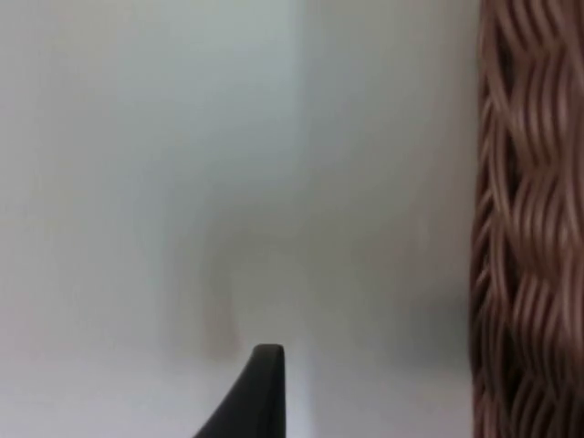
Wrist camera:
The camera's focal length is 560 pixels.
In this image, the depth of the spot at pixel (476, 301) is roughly 14.2 cm.
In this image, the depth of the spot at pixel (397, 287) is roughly 15.3 cm.
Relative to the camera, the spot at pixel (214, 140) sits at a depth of 13.6 cm.
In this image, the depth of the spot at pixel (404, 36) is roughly 15.0 cm.
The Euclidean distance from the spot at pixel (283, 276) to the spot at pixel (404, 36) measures 7.1 cm.
